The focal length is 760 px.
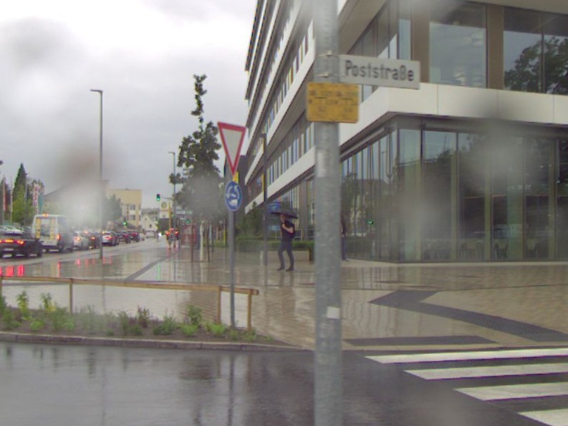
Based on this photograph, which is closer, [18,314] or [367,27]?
[367,27]

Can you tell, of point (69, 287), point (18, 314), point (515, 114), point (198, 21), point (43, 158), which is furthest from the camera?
point (515, 114)

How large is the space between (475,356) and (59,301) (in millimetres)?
6672

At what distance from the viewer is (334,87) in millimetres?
4194

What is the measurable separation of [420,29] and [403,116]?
1.50 ft

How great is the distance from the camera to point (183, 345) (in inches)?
412

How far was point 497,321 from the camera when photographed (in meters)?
11.6

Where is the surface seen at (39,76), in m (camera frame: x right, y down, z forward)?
(-4.61, -2.49, 13.99)

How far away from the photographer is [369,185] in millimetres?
4341

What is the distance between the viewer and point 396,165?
4.38m

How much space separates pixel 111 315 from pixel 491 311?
19.7ft

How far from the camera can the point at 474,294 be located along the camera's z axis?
570 inches

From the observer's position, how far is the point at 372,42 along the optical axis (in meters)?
4.29

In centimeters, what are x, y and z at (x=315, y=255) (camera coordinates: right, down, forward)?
(16, 22, 410)

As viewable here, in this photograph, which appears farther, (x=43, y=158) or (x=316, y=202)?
(x=43, y=158)

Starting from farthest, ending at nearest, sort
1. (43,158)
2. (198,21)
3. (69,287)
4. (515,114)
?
(515,114)
(43,158)
(69,287)
(198,21)

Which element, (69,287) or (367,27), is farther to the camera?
(69,287)

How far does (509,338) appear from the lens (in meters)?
10.2

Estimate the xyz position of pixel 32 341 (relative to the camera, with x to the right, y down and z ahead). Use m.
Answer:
(-3.63, 1.77, 10.56)

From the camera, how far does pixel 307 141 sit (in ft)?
13.7

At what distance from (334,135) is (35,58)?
11.0 meters

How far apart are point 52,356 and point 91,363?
0.57m

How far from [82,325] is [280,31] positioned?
7.00m
